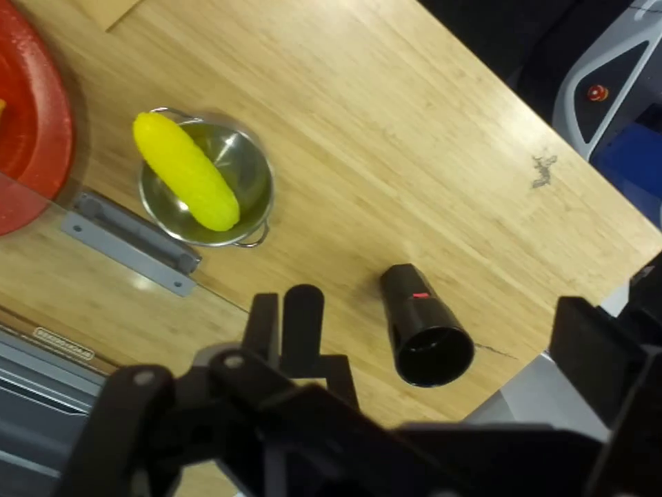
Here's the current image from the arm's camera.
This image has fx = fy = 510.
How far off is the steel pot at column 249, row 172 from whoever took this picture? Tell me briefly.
494 millimetres or so.
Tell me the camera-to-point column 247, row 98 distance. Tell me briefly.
Roughly 469 millimetres.
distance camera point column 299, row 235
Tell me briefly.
I'd estimate 547 millimetres.
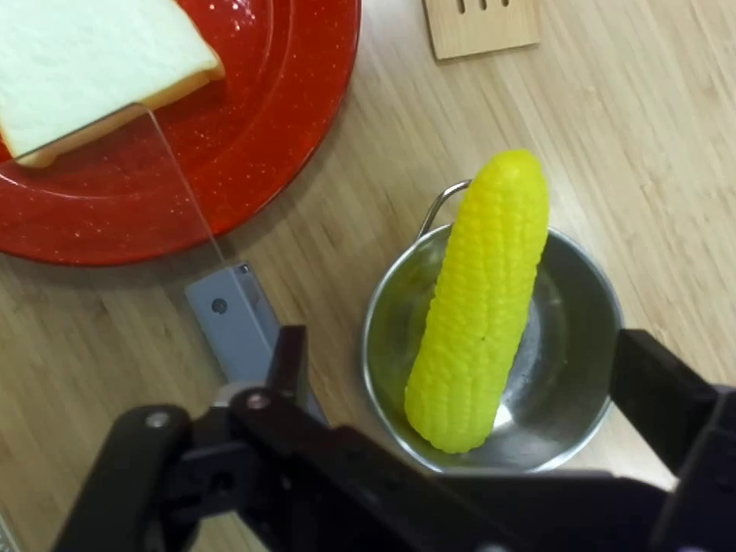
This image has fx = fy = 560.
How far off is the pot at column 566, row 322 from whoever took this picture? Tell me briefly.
289 millimetres or so.
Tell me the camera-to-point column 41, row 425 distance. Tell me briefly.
Roughly 290 millimetres.
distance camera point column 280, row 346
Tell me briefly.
I'd estimate 141 millimetres.
